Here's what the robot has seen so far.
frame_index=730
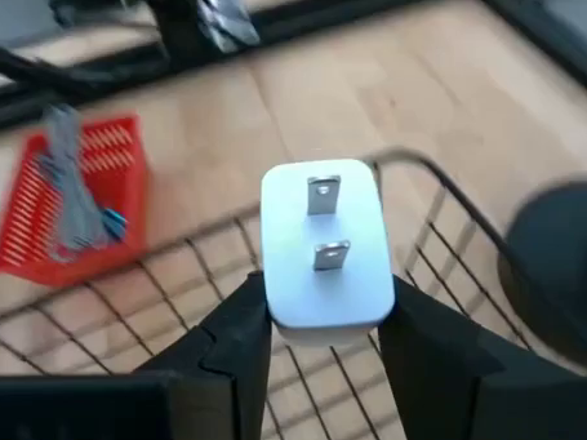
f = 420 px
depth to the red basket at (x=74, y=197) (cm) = 32.0
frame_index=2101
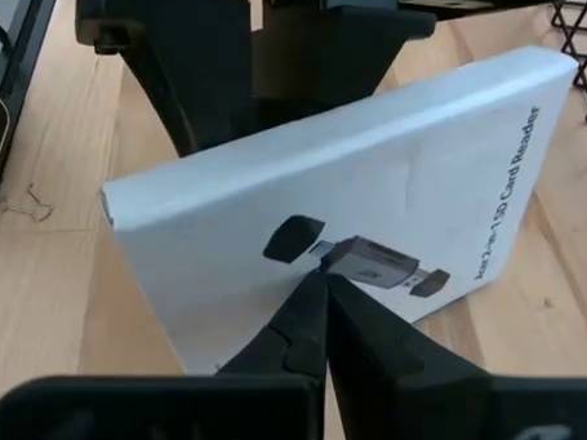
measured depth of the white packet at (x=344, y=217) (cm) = 9.2
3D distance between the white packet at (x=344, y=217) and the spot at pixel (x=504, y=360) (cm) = 9.9
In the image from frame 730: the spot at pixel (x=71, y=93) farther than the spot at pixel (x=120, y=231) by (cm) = 14.1
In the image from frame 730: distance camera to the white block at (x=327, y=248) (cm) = 8.3
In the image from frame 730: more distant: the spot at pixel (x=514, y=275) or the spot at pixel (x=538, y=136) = spot at pixel (x=538, y=136)
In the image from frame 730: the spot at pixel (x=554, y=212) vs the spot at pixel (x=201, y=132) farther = spot at pixel (x=201, y=132)
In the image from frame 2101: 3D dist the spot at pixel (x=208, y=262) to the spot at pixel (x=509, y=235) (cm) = 9.9
